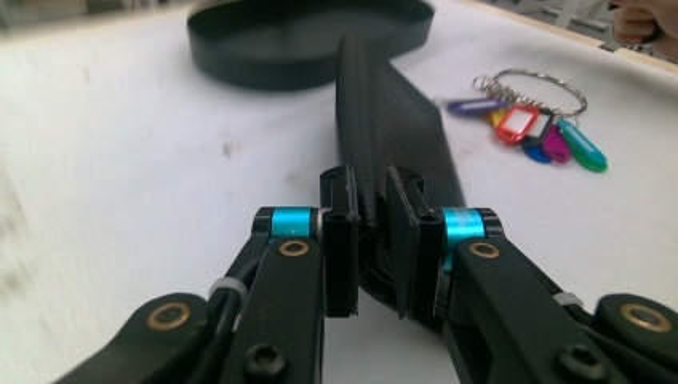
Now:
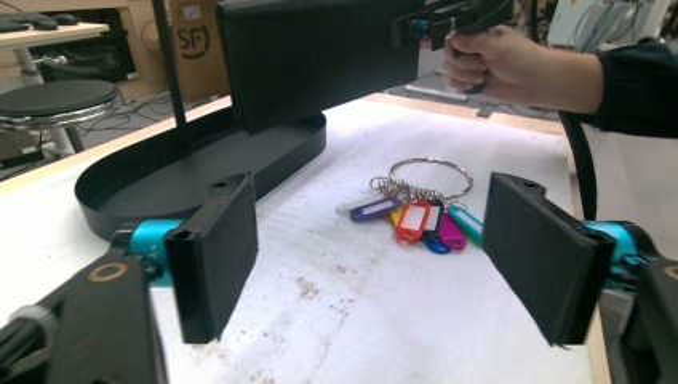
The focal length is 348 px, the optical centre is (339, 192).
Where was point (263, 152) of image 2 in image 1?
[360, 35]
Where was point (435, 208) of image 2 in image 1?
[543, 117]
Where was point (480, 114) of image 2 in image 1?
[604, 47]
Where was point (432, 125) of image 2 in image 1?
[548, 44]
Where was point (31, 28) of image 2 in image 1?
out of view
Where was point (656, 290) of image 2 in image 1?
on the gripper
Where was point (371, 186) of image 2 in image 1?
[474, 85]
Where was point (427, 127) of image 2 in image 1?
[542, 45]
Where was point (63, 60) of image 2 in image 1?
out of view
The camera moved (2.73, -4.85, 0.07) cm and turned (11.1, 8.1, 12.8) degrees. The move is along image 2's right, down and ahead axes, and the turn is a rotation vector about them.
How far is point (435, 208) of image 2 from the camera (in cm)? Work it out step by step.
In image 1: (543, 117)
Lens distortion: small
Without the rotation = (543, 117) rotated by (-11.1, -8.1, -12.8) degrees = (465, 154)
Disparity in y = 154 - 208 = -54 px
Pixels from centre = 154 - 192 = -38 px
Depth = (focal length * move down - pixels from centre * move ahead) / disparity = (348 * (-4.85) - (-38) * 0.07) / (-54) = (-1687.8 - (-2.66)) / (-54) = -1685.14 / (-54) = 31.2 cm
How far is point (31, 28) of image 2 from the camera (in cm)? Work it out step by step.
In image 1: out of view, so can't triangulate
Depth by eye ~ 138.6 cm
